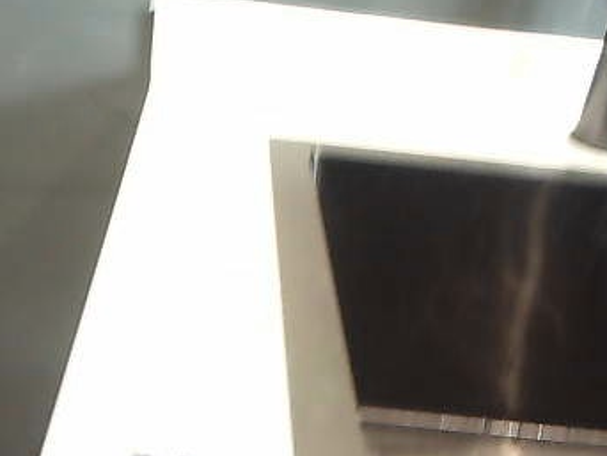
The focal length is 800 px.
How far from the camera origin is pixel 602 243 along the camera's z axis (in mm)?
551

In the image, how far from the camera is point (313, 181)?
43.4 cm

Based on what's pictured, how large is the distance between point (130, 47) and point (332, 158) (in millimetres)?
212

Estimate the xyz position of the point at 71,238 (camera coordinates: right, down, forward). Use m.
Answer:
(-0.200, 0.010, 0.685)

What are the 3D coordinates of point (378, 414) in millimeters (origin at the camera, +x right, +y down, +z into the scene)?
(54, 134, 604)

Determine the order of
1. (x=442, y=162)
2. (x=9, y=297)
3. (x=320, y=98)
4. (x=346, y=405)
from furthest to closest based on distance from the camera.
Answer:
(x=9, y=297), (x=320, y=98), (x=442, y=162), (x=346, y=405)

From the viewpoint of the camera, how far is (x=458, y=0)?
619 mm

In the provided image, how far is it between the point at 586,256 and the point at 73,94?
39.8 centimetres

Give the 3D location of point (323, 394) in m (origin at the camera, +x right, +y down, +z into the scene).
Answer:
(0.007, 0.056, 0.276)

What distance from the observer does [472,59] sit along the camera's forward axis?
24.67 inches

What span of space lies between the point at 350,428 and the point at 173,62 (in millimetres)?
418

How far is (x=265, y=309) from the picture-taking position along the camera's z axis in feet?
1.043

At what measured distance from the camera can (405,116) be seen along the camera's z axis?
0.587 meters

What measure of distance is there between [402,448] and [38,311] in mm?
340

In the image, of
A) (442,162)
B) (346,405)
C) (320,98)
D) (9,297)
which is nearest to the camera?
(346,405)

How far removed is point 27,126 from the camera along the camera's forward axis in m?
0.637

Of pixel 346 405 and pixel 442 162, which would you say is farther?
pixel 442 162

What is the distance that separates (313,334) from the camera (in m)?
0.308

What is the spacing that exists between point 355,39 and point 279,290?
336 mm

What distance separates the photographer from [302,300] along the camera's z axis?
1.077 ft

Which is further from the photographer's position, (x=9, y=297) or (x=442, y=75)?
(x=9, y=297)

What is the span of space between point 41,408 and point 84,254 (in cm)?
17.2

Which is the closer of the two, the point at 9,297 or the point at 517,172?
the point at 517,172
